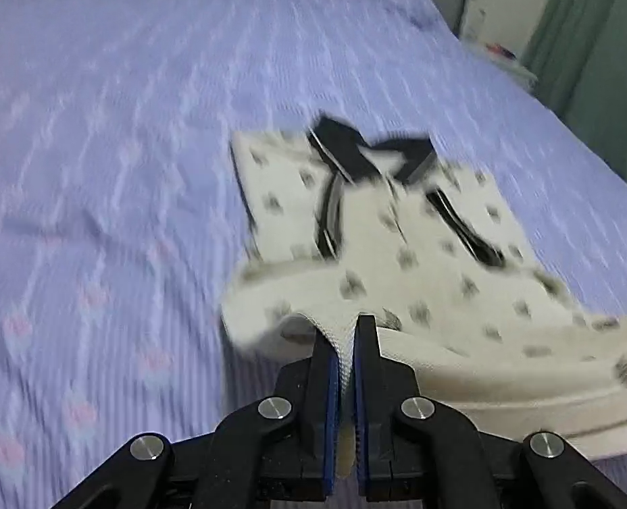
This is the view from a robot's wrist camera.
Less than 9.5 inches between the lens and the bed at (80,183)? Answer yes or no. no
What depth would a depth sensor at the camera report for the shirt at (418,264)? 14.6 inches
Estimate the distance between the camera and pixel (475,32). 80.1 inches
For the log: distance between the shirt at (418,264) and pixel (580,161)? 24.0 inches
Which object lies further away from the lens, pixel (55,271) or pixel (199,32)? pixel (199,32)
depth check: pixel (375,358) vs pixel (74,15), which is farther pixel (74,15)
Which is more close to camera, pixel (580,161) or pixel (274,216)? pixel (274,216)
Using depth, how far is the bed at (80,183) from pixel (74,15)? 21.0 inches
